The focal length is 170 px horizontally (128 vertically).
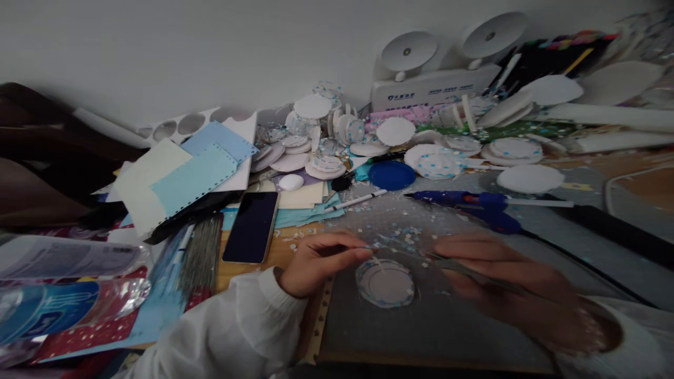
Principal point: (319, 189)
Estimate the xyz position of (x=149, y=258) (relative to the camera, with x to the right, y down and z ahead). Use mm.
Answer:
(-306, 164, 300)

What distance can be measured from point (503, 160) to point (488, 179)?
54 millimetres

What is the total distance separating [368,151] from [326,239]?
25.6 centimetres

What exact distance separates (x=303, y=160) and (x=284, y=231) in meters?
0.193

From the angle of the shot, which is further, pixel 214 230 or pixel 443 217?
pixel 214 230

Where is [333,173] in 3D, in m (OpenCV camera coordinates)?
(0.025, -0.040, 0.316)

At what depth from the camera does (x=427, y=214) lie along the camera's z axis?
268 millimetres

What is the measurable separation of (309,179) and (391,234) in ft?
0.648

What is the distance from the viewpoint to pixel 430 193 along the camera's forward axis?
24.3 cm

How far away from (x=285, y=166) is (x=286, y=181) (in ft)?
0.133

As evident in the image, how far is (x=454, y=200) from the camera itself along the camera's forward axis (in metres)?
0.216

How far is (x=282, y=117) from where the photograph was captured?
428mm

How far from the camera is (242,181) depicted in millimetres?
308

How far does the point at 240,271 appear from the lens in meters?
0.264

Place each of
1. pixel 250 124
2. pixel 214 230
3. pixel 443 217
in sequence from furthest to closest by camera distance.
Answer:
pixel 250 124 → pixel 214 230 → pixel 443 217

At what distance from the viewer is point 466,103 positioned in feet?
0.857

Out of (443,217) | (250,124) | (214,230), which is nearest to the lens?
(443,217)

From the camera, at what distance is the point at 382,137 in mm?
314

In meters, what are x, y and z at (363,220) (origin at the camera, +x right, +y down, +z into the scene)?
(0.073, 0.070, 0.279)

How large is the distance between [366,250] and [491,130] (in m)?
0.387

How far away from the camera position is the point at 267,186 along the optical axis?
0.353 meters
